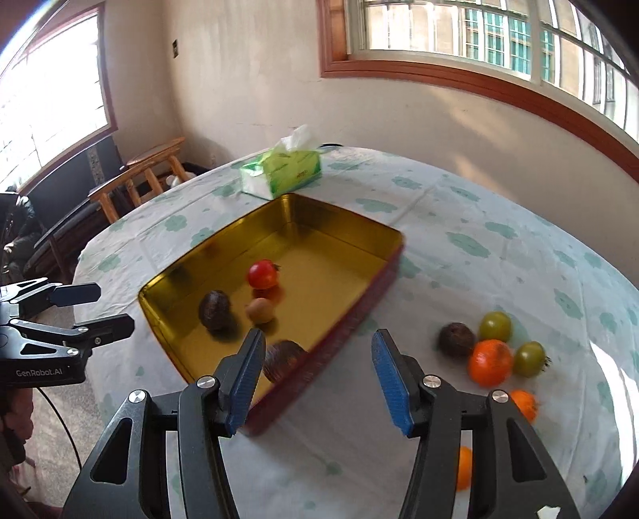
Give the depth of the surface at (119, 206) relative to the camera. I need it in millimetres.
1423 mm.
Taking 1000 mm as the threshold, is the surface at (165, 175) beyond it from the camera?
Yes.
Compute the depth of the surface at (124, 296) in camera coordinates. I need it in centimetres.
26.4 cm.
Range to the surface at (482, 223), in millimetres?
340 mm.
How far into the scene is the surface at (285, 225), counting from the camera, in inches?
13.5 in.
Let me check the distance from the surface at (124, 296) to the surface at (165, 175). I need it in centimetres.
243.4 cm.
